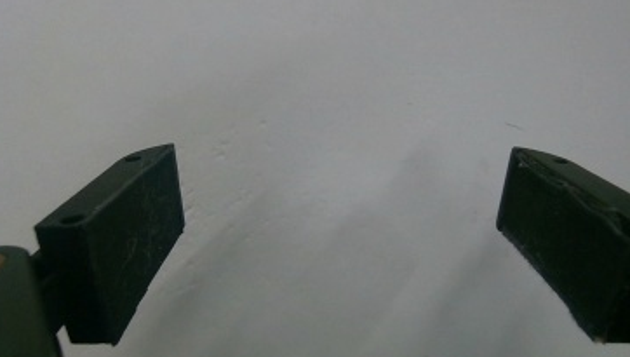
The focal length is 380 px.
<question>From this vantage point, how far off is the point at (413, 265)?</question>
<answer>Around 12.6 centimeters.</answer>
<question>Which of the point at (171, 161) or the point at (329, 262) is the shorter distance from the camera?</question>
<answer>The point at (171, 161), it seems.</answer>
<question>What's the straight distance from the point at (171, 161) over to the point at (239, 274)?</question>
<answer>~5.0 centimeters</answer>
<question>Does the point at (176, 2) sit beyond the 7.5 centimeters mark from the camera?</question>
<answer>yes</answer>
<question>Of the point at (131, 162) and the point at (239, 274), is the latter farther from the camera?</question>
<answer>yes</answer>
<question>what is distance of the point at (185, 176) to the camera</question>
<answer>13.6 centimeters from the camera.</answer>
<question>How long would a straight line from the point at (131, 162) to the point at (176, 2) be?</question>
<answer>About 11.3 centimeters apart.</answer>
